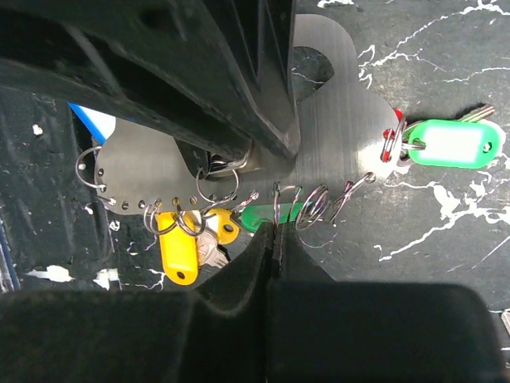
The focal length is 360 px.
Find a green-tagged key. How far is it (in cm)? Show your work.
Position in the image: (463, 144)
Edges: (451, 166), (454, 120)
Span in the image = sqrt((454 - 451)^2 + (166 - 120)^2) = 46 px
Actual span ≈ 2.1 cm
Depth = focal length * actual span / span in the image = 360 * 2.1 / 46 = 16.4 cm
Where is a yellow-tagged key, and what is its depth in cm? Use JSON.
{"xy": [178, 243], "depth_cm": 20.3}
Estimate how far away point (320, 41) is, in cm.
15.5
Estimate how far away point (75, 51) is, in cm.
7.1
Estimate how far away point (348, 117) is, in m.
0.14
